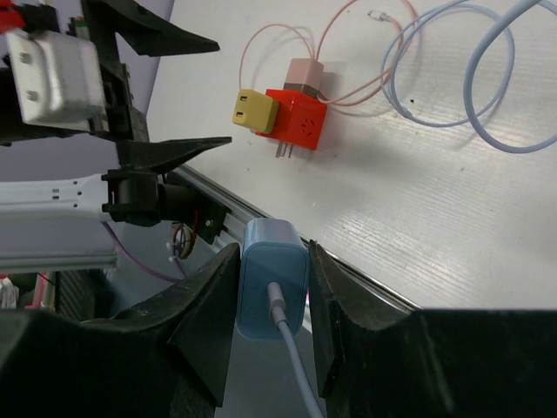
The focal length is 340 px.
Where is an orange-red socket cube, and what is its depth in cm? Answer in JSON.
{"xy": [300, 115], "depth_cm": 40.0}
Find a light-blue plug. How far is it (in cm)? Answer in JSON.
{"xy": [275, 256], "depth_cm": 13.3}
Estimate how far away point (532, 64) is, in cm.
28.4
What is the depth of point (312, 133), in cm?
42.1
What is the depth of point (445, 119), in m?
0.330
